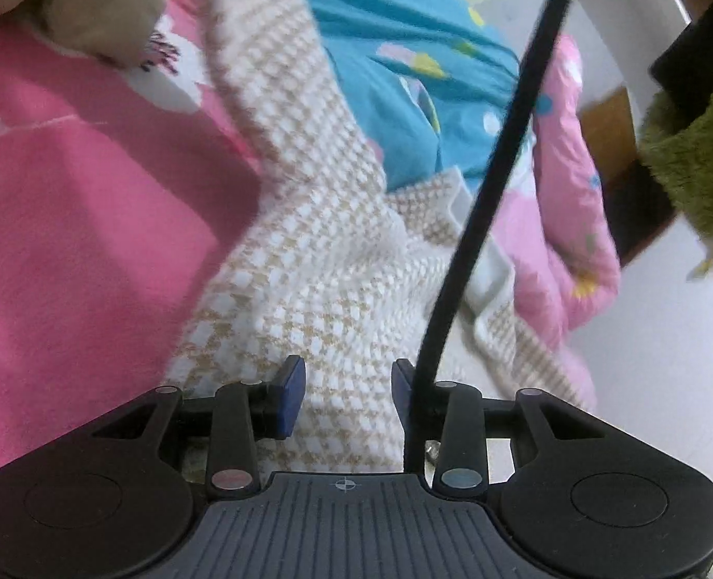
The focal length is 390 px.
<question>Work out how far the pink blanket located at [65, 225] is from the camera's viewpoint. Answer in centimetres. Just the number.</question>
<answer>10.7</answer>
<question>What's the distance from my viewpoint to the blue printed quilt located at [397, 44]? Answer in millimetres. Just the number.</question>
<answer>522</answer>
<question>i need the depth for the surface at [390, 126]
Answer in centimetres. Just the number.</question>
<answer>38.8</answer>
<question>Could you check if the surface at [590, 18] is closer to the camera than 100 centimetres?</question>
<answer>No.</answer>
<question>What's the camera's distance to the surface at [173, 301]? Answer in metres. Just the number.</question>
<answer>0.138</answer>
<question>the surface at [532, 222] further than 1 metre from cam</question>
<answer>No.</answer>
